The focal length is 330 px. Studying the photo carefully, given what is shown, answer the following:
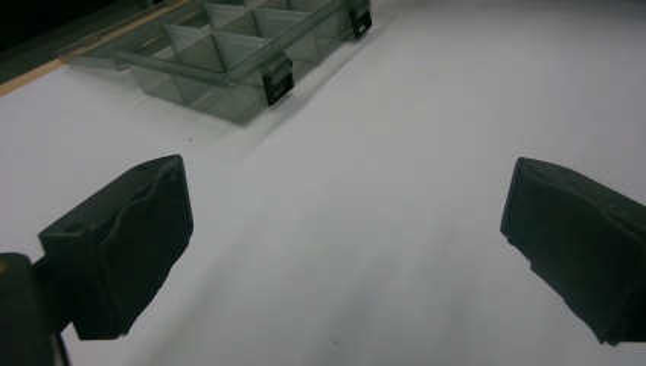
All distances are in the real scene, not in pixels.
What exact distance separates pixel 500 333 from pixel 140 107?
0.291 meters

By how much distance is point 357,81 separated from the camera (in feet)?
0.849

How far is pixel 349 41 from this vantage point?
1.012 ft

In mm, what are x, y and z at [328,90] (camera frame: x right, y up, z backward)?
(4, 71, -255)

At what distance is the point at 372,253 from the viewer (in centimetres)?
15.2

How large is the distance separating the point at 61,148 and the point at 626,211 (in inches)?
12.43

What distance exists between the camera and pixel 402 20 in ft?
1.084

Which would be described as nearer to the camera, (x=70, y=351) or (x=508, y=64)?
(x=70, y=351)

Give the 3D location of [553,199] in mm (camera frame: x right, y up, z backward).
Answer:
(52, -4, -73)

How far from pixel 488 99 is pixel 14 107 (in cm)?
40.8

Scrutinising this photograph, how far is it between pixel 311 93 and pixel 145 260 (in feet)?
0.668

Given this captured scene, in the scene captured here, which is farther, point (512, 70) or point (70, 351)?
point (512, 70)

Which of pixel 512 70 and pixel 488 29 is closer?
pixel 512 70

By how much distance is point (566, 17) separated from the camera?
0.962ft

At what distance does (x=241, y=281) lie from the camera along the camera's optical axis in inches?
5.94

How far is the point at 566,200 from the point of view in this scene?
71 mm

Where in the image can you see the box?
(221, 69)

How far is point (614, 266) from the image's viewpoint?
6.2 centimetres
